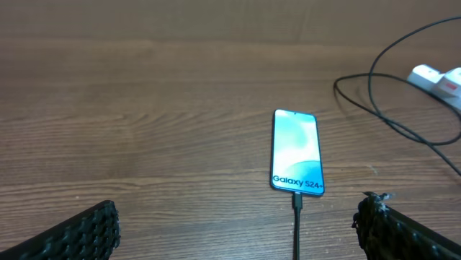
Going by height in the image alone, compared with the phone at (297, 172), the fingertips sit lower.
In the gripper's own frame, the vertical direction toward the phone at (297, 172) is down.
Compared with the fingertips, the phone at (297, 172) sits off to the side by 10 centimetres to the right.
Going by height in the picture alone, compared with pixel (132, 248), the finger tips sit higher.
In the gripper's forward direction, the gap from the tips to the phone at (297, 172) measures 21 centimetres.
